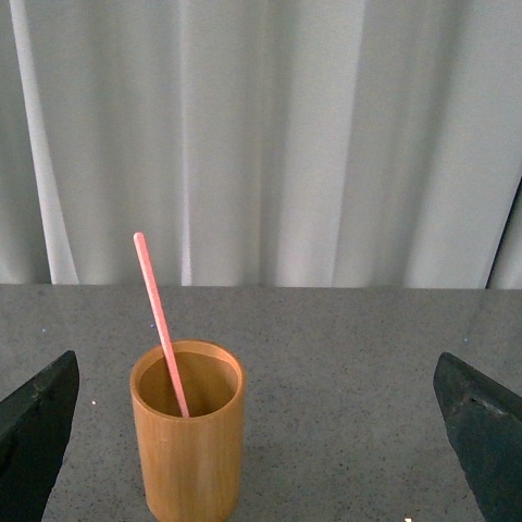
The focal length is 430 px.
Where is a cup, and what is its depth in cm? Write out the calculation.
Location: (188, 456)
Opposite edges: (136, 431), (241, 431)
Apparent size = 241 - 136 = 105 px
True size ≈ 7.4 cm
Depth = focal length × true size / apparent size = 430 × 7.4 / 105 = 30.3 cm
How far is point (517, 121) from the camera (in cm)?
52.2
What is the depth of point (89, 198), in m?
0.593
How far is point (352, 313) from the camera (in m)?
0.591
